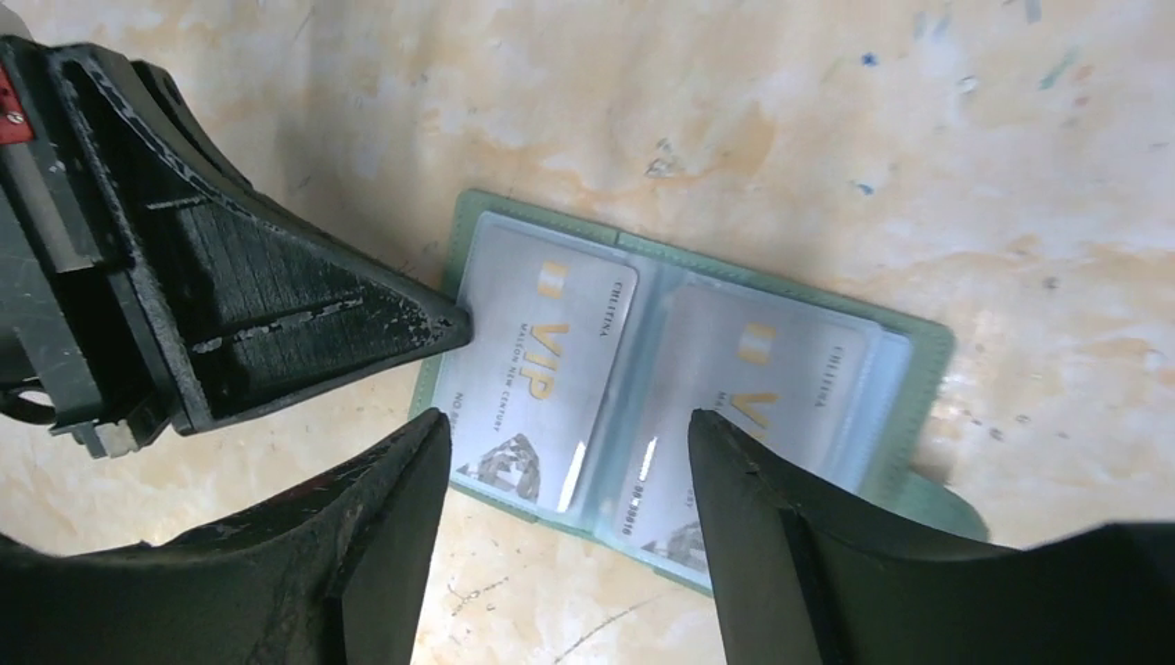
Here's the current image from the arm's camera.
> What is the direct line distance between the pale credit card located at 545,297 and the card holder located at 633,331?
0.031 metres.
